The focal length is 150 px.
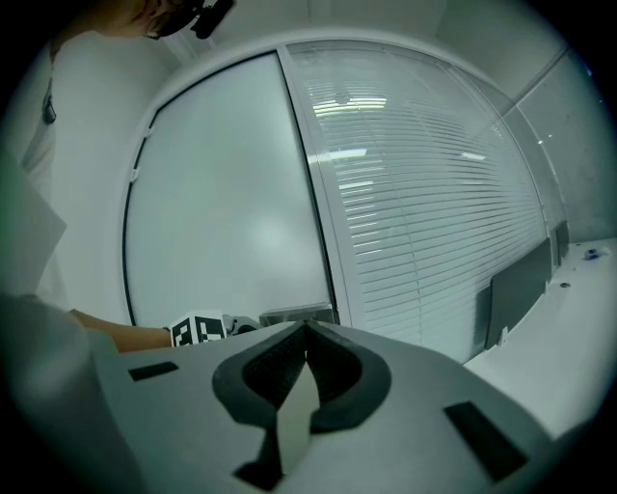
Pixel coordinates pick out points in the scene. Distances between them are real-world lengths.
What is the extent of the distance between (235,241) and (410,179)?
19.16 inches

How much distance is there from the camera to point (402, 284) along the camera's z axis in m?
0.301

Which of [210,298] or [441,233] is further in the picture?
[210,298]

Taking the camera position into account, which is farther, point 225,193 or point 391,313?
point 225,193

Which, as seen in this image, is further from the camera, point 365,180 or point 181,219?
point 181,219

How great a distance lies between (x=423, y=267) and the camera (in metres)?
0.300

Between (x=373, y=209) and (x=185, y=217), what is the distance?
1.801ft

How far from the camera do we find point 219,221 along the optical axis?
14.53 inches

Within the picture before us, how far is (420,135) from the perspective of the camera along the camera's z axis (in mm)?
316

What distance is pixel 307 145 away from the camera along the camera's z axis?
1.076 feet

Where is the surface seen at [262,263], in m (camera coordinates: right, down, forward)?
(-0.109, 0.038, 0.350)

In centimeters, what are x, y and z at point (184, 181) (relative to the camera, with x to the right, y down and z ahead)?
(-42.8, -23.3, 39.5)

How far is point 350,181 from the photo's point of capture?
1.054 feet

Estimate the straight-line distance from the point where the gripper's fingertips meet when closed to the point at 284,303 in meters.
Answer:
0.252

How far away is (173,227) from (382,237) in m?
0.632

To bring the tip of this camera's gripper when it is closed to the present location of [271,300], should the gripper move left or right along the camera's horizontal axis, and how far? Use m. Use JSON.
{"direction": "left", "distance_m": 0.081}

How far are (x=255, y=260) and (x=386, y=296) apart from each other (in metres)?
0.324

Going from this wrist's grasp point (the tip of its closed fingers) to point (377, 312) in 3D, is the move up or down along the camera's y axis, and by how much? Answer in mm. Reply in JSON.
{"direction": "down", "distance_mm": 93}

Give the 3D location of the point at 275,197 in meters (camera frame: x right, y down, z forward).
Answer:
(-0.081, -0.131, 0.357)

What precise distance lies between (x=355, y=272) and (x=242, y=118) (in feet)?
2.023

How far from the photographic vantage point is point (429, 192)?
308 mm

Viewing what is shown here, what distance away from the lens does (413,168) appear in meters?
0.314

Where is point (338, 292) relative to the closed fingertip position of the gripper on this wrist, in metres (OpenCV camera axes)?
(0.074, 0.041, 0.189)

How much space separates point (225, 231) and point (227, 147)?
0.287 metres

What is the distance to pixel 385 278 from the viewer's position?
0.998ft
